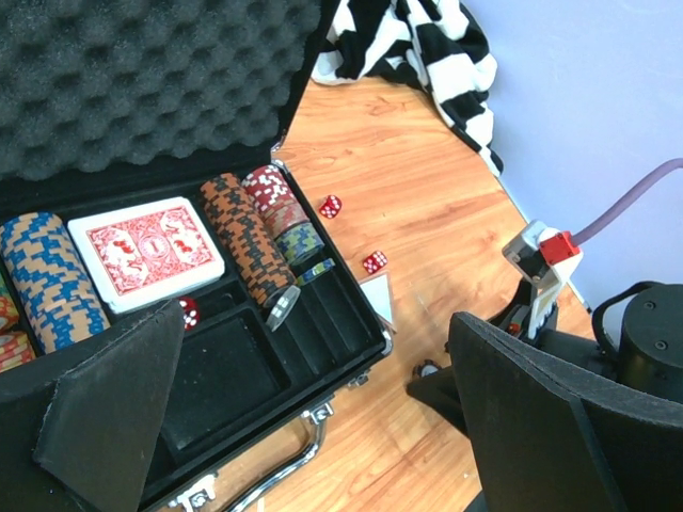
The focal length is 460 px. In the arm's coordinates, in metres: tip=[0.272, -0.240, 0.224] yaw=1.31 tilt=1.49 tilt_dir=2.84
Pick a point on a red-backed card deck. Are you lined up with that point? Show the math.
Red-backed card deck: at (149, 253)
Where the gripper would land if it went straight down: (165, 448)
Error right in the picture: about -0.045 m
Error up in the picture: about 0.121 m
Picture right, in the arm's axes = (cos(yaw), sin(yaw)) = (cos(1.31), sin(1.31)) = (0.258, 0.966)
Picture up, in the arm's axes = (-sin(yaw), cos(yaw)) = (-0.966, 0.258)
Move = error right * picture right + error up * picture up = -0.045 * (0.258, 0.966) + 0.121 * (-0.966, 0.258) = (-0.128, -0.012) m
New position = tip + move = (0.272, -0.240) + (-0.128, -0.012) = (0.144, -0.252) m
Distance to move = sqrt((-0.128)^2 + (-0.012)^2) = 0.129 m
Lined up (within 0.02 m)? 0.129 >= 0.02, so no
